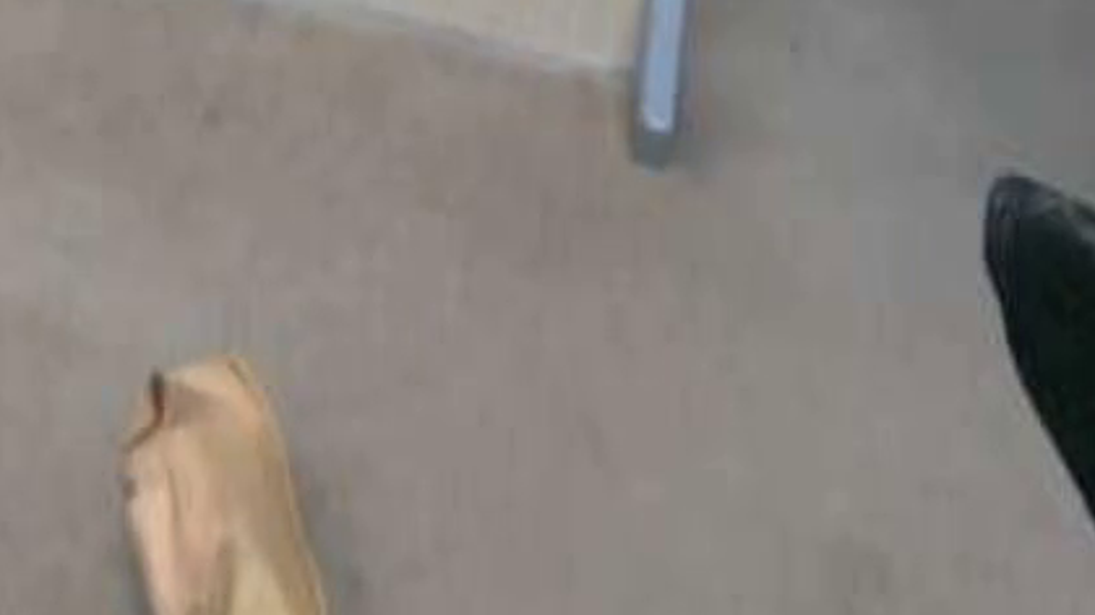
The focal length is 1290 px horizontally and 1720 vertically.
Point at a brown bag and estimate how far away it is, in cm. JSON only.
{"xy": [228, 587], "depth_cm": 60.4}
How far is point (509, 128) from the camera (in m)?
1.111
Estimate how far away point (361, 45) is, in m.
1.178
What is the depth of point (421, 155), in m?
1.045
